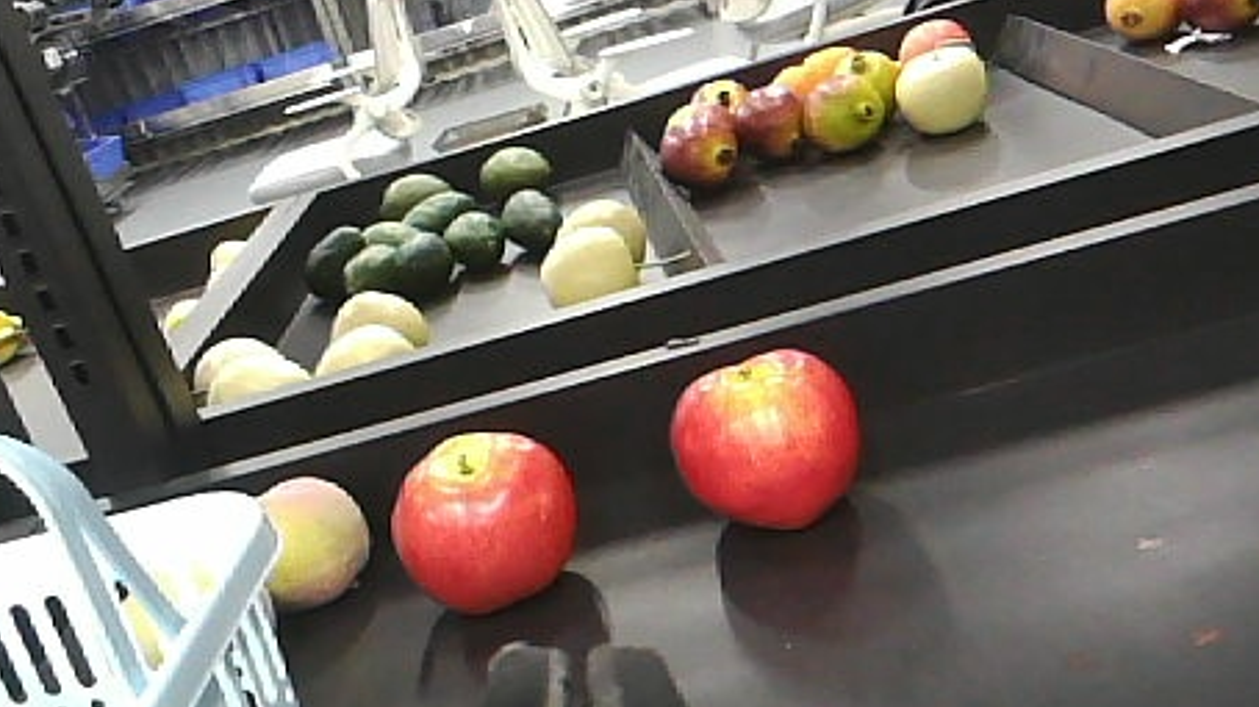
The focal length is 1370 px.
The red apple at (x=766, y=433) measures 3.8 in across.
